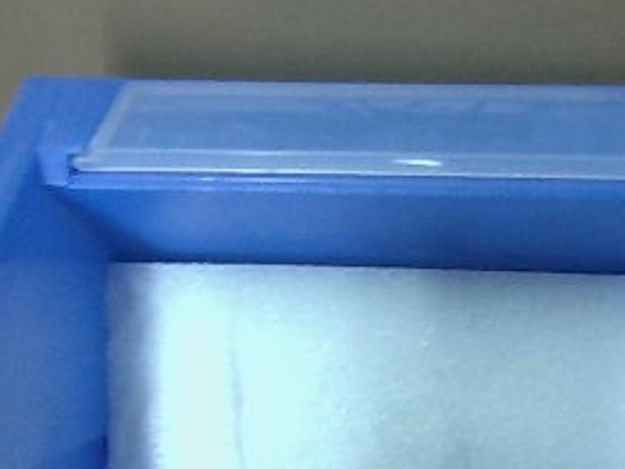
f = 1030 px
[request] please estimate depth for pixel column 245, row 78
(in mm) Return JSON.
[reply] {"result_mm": 336}
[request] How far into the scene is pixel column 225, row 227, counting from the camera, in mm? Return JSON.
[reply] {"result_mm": 287}
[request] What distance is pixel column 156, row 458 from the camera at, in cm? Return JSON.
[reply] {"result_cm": 30.3}
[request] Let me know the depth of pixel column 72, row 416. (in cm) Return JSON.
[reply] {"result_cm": 28.7}
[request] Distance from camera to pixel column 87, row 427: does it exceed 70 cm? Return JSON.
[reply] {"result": false}
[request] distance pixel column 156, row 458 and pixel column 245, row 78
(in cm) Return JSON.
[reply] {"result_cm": 12.1}
